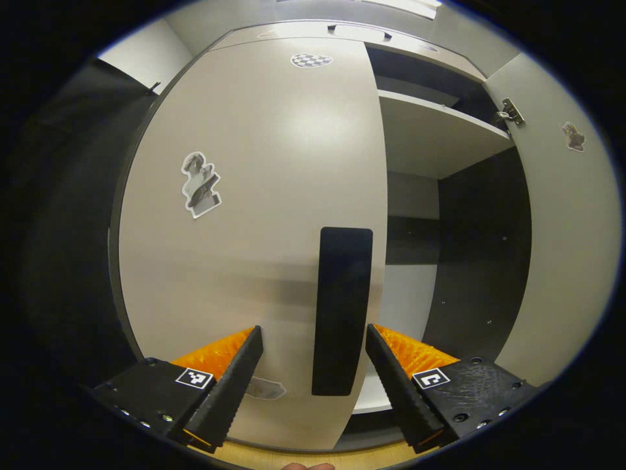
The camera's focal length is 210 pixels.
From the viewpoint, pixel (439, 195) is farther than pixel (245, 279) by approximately twenty-five centimetres.
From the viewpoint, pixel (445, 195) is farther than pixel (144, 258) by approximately twenty-three centimetres.
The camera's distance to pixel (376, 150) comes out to fifteen centimetres.
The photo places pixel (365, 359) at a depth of thirteen centimetres.
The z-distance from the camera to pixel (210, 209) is fourteen centimetres.
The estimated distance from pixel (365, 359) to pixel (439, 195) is forty-one centimetres.
